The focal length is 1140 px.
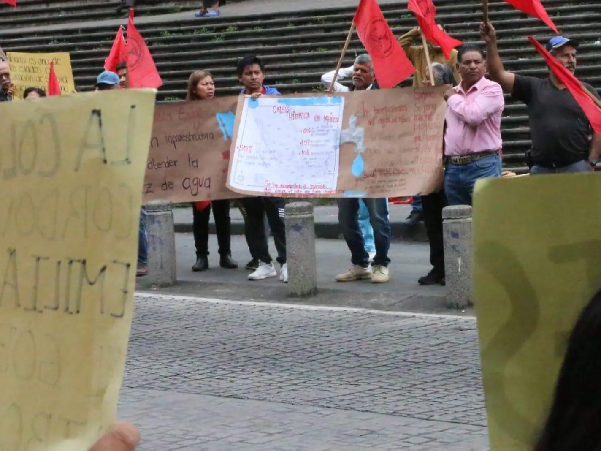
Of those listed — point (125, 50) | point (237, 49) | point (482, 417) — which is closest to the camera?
point (482, 417)

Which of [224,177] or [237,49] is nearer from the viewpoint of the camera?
[224,177]

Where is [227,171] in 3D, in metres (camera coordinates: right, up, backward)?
(-0.62, 0.46, -9.75)

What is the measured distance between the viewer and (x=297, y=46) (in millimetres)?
19665

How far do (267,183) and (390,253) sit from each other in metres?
2.17

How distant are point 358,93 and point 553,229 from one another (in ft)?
25.5

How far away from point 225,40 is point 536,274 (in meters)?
19.8

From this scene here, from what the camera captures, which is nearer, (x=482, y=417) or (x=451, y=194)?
(x=482, y=417)

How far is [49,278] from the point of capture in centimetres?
207

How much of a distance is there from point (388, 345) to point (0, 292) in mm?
4852

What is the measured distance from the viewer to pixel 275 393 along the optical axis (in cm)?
587

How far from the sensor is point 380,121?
9150mm

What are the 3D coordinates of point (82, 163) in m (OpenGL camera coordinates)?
(-0.38, 0.11, -1.99)

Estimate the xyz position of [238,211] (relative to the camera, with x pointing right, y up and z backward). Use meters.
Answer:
(-0.78, 0.17, -14.44)

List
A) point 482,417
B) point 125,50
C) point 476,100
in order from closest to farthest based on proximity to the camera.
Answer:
point 482,417
point 476,100
point 125,50

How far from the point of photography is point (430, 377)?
605cm

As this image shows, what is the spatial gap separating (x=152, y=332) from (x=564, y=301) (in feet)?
21.1

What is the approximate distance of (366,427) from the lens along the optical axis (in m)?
5.15

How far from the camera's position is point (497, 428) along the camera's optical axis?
1.58 meters

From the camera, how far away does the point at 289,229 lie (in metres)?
8.92

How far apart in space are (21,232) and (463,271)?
603cm

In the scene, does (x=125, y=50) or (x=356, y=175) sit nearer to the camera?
(x=356, y=175)

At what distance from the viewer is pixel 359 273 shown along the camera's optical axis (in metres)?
9.57
